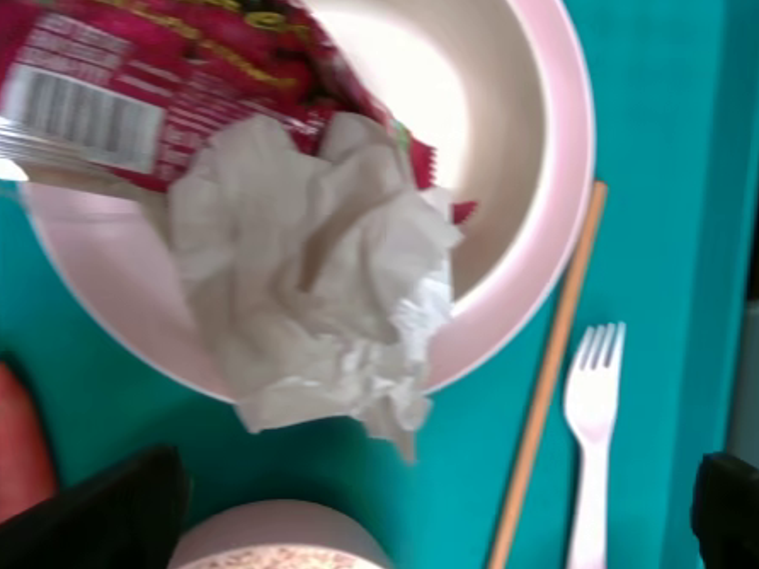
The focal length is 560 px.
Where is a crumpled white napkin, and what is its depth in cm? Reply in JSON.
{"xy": [324, 266], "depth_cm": 12.5}
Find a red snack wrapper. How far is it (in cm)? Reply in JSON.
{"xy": [119, 72], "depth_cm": 11.9}
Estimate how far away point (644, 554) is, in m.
0.27
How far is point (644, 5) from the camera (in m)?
0.22
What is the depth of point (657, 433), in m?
0.26
